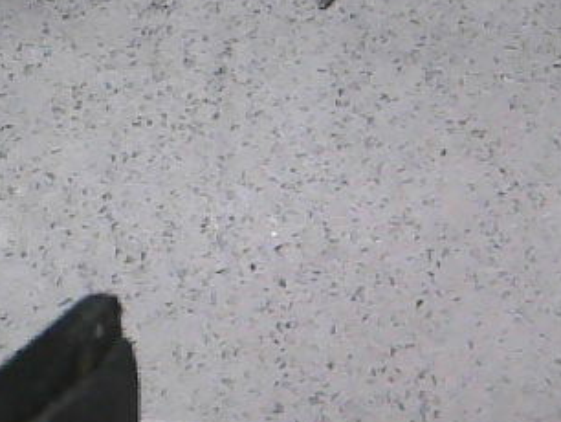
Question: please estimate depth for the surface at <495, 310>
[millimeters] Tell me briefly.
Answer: The depth of the surface at <495, 310> is 276 mm.

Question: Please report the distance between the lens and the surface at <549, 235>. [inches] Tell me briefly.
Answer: The surface at <549, 235> is at a depth of 11.3 in.

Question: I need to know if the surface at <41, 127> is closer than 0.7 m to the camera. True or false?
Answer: true

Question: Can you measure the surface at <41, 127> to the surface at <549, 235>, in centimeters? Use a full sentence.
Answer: The segment joining the surface at <41, 127> and the surface at <549, 235> has a length of 16.6 cm.

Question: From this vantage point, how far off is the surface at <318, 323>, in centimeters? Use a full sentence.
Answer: Relative to the camera, the surface at <318, 323> sits at a depth of 27.3 cm.

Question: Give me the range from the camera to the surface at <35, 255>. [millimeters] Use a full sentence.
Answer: The distance between the lens and the surface at <35, 255> is 279 mm.

